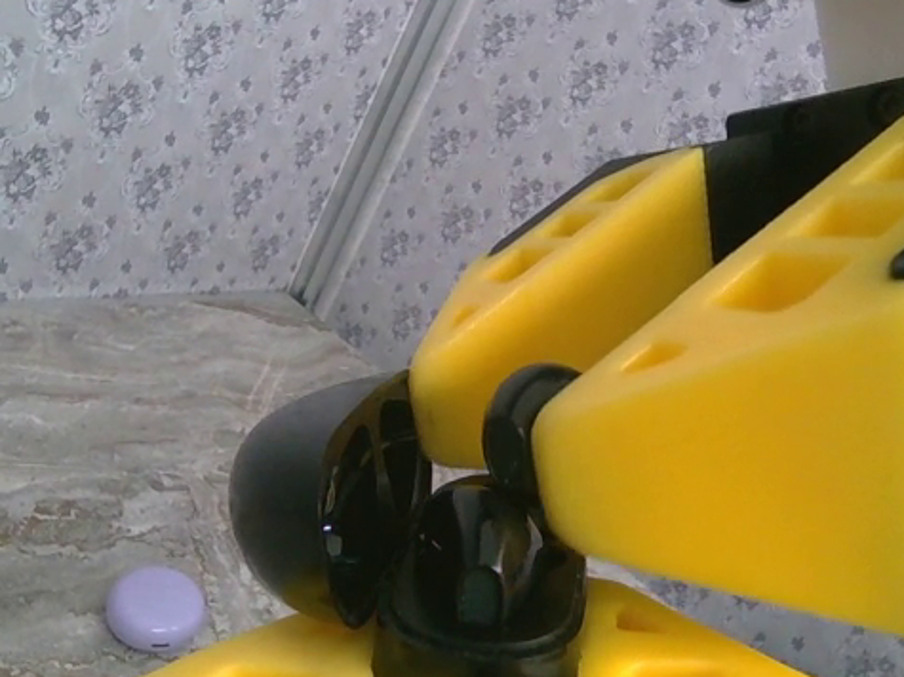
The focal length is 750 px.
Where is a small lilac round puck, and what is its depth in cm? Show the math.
Position in the image: (155, 603)
Edge pixels: (107, 610), (204, 610)
Apparent size = 204 - 107 = 97 px
Physical size ≈ 4.8 cm
Depth = focal length × physical size / apparent size = 750 × 4.8 / 97 = 37.1 cm
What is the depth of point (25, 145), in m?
0.559
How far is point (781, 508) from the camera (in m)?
0.067
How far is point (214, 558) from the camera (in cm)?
46.1
